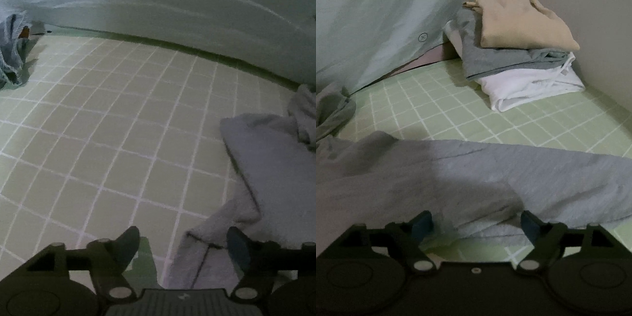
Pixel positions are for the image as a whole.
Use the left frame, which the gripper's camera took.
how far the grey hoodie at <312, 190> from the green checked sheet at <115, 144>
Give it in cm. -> about 22 cm
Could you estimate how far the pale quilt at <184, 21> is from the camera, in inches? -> about 12 in
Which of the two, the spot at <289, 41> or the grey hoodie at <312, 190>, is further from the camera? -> the spot at <289, 41>
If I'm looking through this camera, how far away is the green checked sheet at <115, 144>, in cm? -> about 22 cm
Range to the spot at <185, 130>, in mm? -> about 237 mm
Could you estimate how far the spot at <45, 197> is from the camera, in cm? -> about 18 cm
